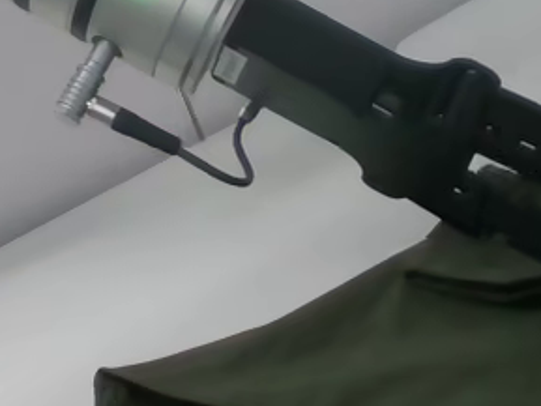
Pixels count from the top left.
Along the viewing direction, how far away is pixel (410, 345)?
489 mm
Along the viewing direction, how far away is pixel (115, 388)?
494 mm
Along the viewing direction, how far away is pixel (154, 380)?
505 mm
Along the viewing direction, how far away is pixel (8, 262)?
788 mm
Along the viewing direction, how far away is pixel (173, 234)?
720 mm
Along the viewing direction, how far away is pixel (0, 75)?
820 mm
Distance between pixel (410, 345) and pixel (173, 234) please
264 mm
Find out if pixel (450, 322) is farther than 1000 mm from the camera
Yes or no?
no
